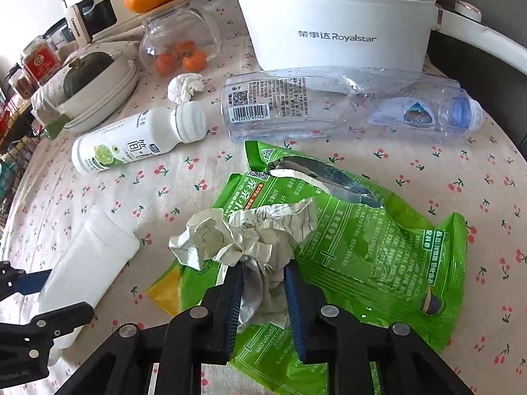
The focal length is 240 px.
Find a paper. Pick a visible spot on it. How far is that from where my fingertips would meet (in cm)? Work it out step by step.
Where the fingertips would meet: pixel (265, 272), depth ~ 12.9 cm
Paper: pixel (261, 237), depth ~ 11.7 cm
Ahead = object depth - fingertip depth = 11.7 - 12.9 = -1.2 cm
Right of the fingertips ~ -0.2 cm
Down from the fingertips ~ -2.1 cm
Distance = sqrt(ahead**2 + right**2 + down**2) = sqrt((-1.2)**2 + (-0.2)**2 + (-2.1)**2) = 2.4 cm
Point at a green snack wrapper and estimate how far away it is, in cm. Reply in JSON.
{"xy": [378, 260], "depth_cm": 11.4}
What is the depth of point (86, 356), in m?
0.13
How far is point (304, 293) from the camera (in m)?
0.09
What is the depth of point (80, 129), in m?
0.28
